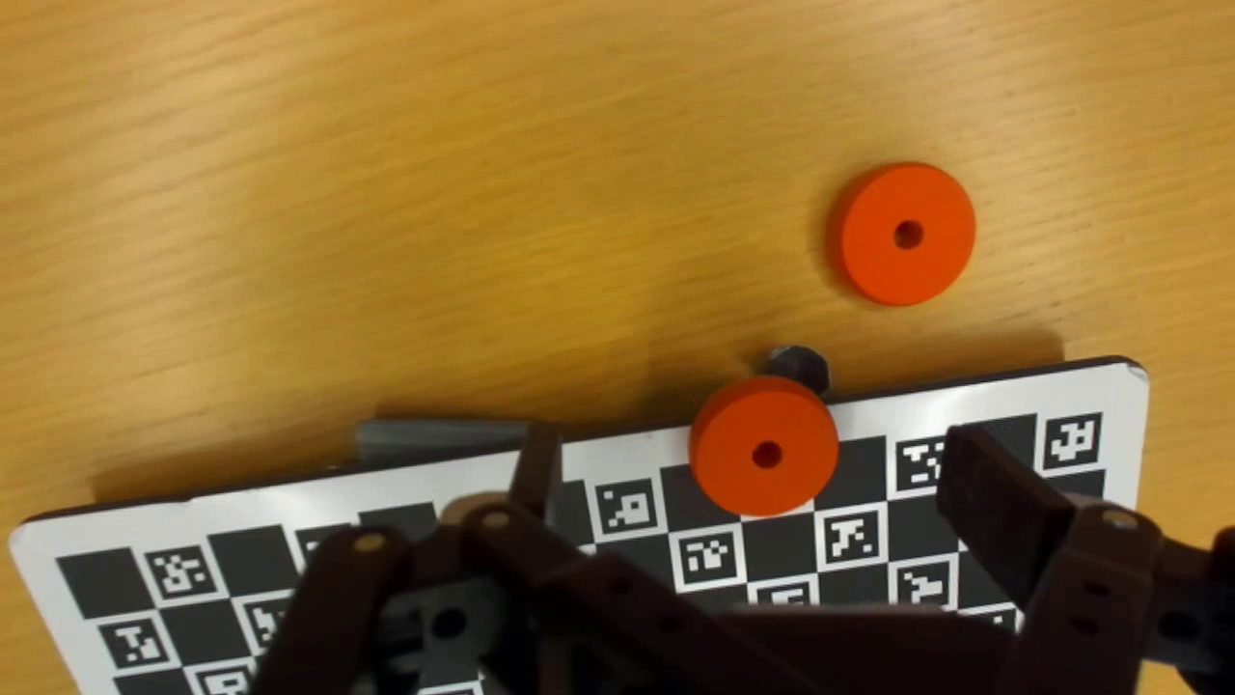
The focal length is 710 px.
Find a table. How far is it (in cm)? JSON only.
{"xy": [290, 242], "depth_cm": 18.7}
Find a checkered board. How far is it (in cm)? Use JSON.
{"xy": [309, 497], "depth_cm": 18.4}
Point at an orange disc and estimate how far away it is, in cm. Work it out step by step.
Location: (762, 426)
Opposite edges: (695, 480), (830, 413)
Size in pixels = sqrt((830 - 695)**2 + (480 - 413)**2) = 151 px
Physical size ~ 3.7 cm
Depth = focal length * physical size / size in pixels = 710 * 3.7 / 151 = 17.4 cm
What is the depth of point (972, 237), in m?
0.185
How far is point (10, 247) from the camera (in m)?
0.184
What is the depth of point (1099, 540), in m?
0.110
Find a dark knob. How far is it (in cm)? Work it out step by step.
Location: (801, 364)
Opposite edges: (769, 354), (830, 378)
Size in pixels = sqrt((830 - 769)**2 + (378 - 354)**2) = 66 px
Physical size ~ 1.8 cm
Depth = focal length * physical size / size in pixels = 710 * 1.8 / 66 = 19.4 cm
